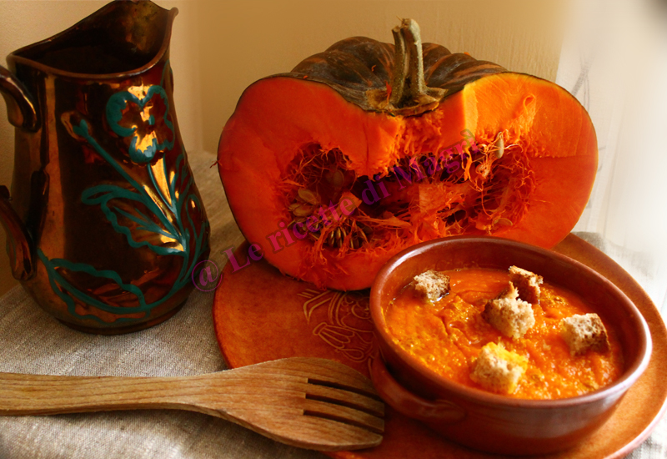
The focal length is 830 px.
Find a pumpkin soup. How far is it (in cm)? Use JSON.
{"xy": [506, 334], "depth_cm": 41.6}
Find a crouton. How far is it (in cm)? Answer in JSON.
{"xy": [509, 314], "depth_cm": 41.1}
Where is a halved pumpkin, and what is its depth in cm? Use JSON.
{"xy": [402, 156], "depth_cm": 46.8}
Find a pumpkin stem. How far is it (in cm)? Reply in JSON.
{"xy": [411, 73], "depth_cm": 46.2}
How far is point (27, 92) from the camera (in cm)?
40.3
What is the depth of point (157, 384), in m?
0.419
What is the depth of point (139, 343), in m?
0.463
